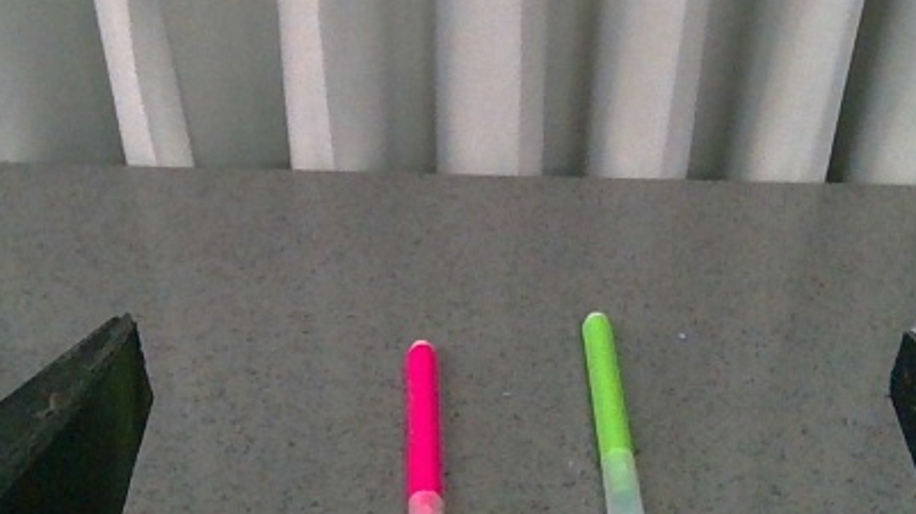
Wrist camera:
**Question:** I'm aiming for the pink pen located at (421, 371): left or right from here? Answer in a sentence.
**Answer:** From the hand's current position, the pink pen located at (421, 371) is to the left.

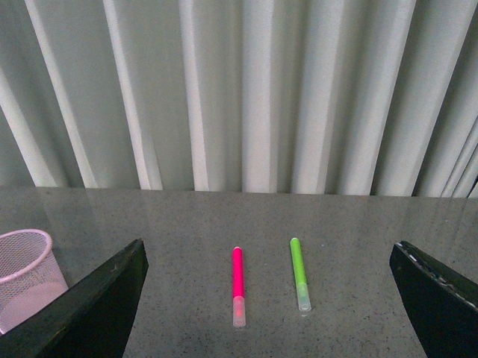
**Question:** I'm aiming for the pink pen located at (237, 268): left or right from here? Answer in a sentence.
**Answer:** From the hand's current position, the pink pen located at (237, 268) is to the left.

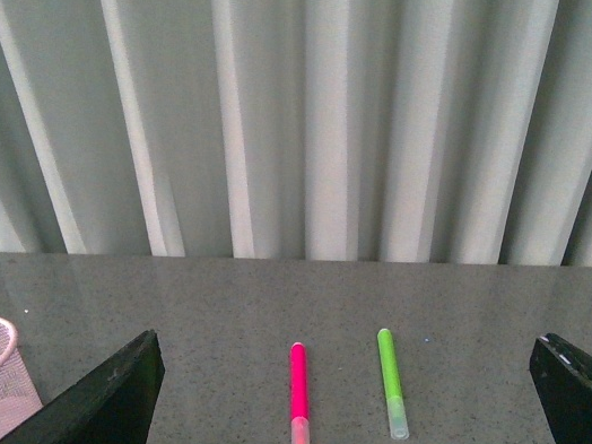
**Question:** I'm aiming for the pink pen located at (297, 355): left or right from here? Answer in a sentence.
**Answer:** From the hand's current position, the pink pen located at (297, 355) is to the left.

